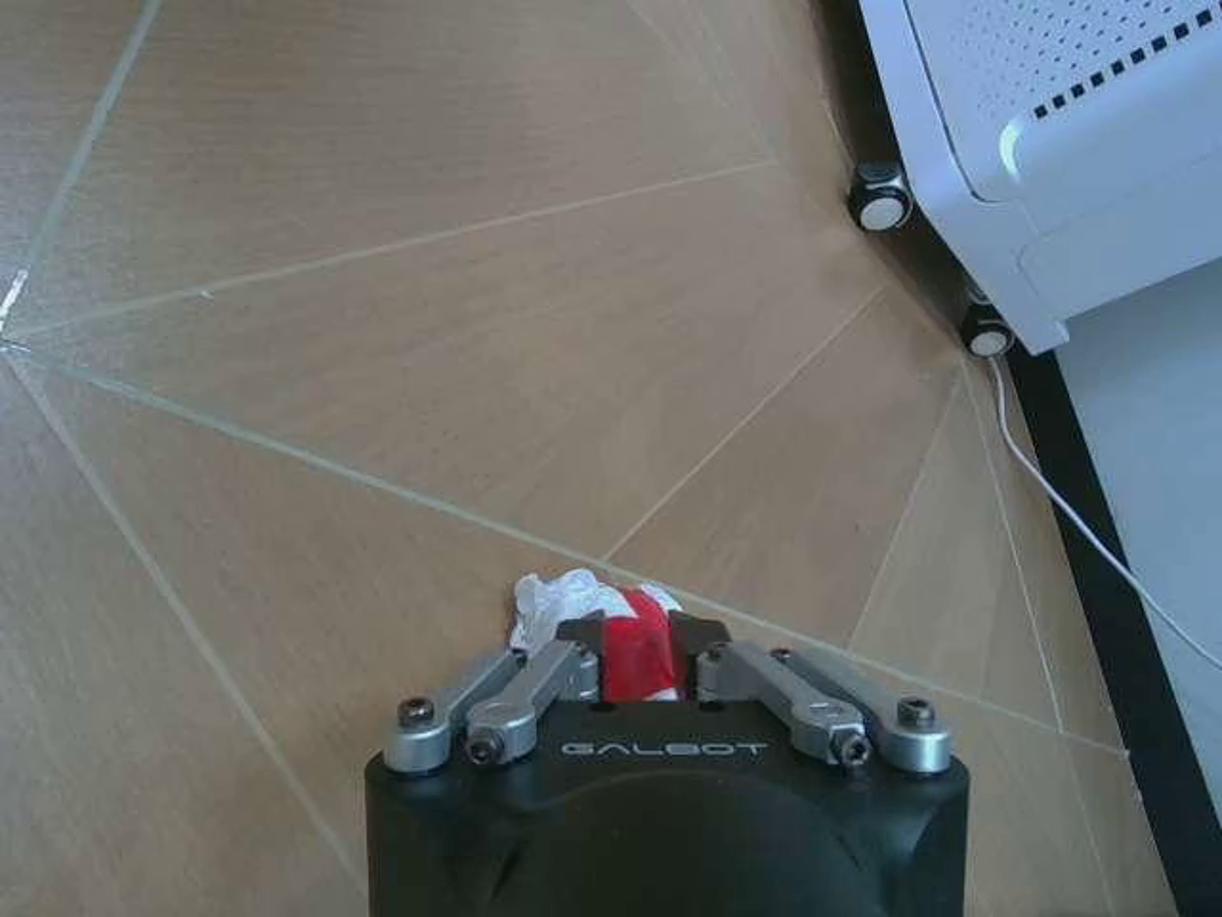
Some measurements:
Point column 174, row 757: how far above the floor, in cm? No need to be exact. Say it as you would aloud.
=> zero centimetres
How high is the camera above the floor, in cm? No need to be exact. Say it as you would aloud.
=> twenty centimetres
